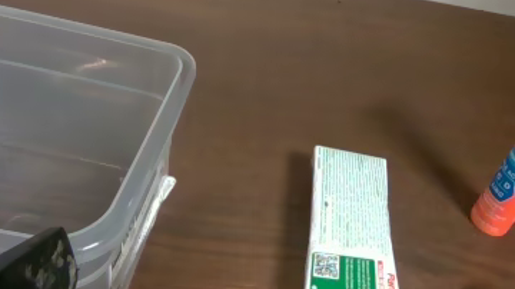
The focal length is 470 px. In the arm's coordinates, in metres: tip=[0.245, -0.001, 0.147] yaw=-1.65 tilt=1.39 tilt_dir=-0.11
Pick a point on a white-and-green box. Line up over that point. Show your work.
White-and-green box: pixel (351, 248)
Where the gripper would land: below the image
Gap right in the image ~ 0.056 m
Gap up in the image ~ 0.098 m
Image right, in the arm's axes = (cos(yaw), sin(yaw)) = (cos(-1.65), sin(-1.65)) = (-0.079, -0.997)
Image up, in the arm's axes = (-sin(yaw), cos(yaw)) = (0.997, -0.079)
Move = gap right * image right + gap up * image up = 0.056 * (-0.079, -0.997) + 0.098 * (0.997, -0.079) = (0.093, -0.064) m
Target = tip + move = (0.245, -0.001) + (0.093, -0.064) = (0.338, -0.065) m
Distance to move = sqrt(0.093**2 + (-0.064)**2) = 0.113 m
Already lined up (within 0.02 m)? 0.113 >= 0.02, so no
